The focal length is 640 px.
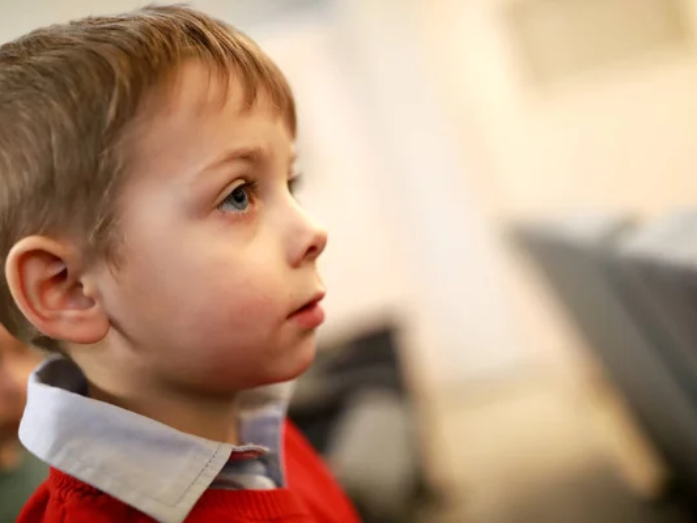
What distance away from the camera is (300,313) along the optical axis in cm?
48

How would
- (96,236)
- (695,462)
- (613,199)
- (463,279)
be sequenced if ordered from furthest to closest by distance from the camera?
(463,279) → (613,199) → (695,462) → (96,236)

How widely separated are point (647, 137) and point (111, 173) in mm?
2720

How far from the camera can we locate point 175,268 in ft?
1.41

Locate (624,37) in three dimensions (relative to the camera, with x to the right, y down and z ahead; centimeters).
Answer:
(128, -104, 297)

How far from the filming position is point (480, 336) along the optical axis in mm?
3357

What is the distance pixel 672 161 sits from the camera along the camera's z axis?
1924mm

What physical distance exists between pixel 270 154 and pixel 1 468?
313mm

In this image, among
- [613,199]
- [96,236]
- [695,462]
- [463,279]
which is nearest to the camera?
[96,236]

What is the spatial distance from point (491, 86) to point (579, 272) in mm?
2132

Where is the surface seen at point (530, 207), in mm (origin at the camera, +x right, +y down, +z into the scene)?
(898, -268, 3168)

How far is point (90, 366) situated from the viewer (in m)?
0.47

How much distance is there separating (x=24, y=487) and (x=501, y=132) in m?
3.03

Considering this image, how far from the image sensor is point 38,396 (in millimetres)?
456

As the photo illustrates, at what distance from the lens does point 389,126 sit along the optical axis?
128 inches

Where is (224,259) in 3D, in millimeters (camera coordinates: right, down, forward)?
(-84, -1, 436)

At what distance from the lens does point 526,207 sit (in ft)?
10.4

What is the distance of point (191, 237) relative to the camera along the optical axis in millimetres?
431

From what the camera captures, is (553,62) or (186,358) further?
(553,62)

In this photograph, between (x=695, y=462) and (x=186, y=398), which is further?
(x=695, y=462)

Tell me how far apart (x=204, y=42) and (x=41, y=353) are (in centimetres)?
26

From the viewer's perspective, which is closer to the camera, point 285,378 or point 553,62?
point 285,378

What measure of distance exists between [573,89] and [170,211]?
119 inches
